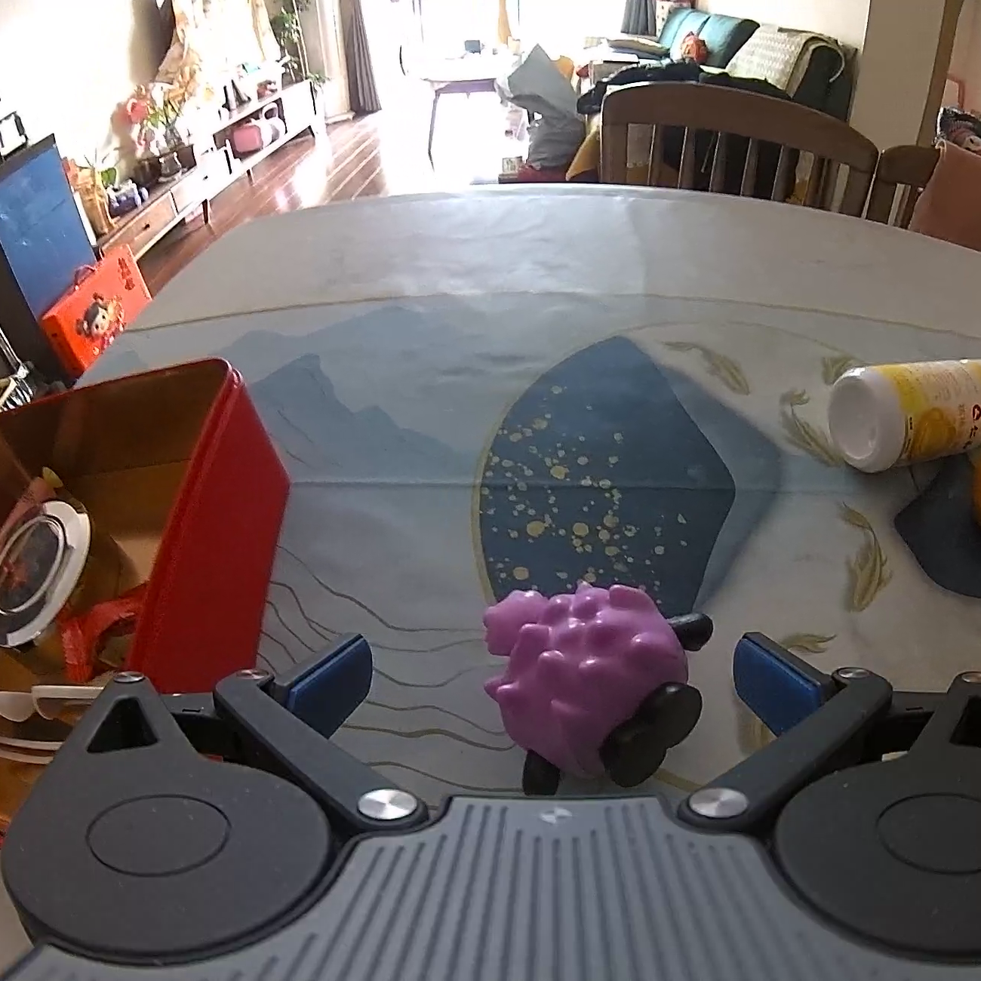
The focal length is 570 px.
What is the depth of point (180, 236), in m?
2.199
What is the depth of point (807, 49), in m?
1.231
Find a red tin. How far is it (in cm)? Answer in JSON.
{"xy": [206, 528], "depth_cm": 14.9}
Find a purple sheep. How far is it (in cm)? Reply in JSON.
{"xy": [586, 679], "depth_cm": 12.7}
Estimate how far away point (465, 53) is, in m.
2.824
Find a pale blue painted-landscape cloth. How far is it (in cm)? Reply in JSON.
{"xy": [560, 318], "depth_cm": 29.1}
